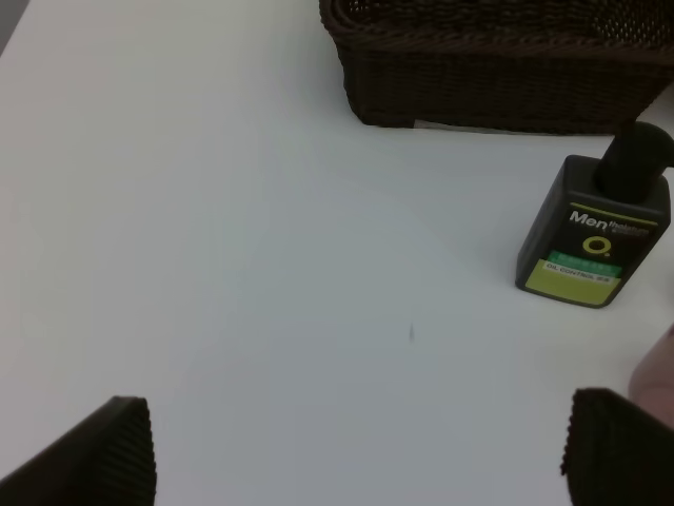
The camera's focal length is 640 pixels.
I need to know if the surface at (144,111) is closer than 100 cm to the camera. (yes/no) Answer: Yes.
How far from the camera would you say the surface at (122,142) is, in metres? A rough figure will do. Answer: The surface at (122,142) sits about 0.54 m away.
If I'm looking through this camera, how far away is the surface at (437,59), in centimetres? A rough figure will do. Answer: The surface at (437,59) sits about 48 cm away.
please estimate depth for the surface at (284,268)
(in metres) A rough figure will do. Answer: 0.47 m or so.
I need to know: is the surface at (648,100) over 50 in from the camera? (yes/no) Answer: No.
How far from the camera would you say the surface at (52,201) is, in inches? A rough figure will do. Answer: Somewhere near 19 in.
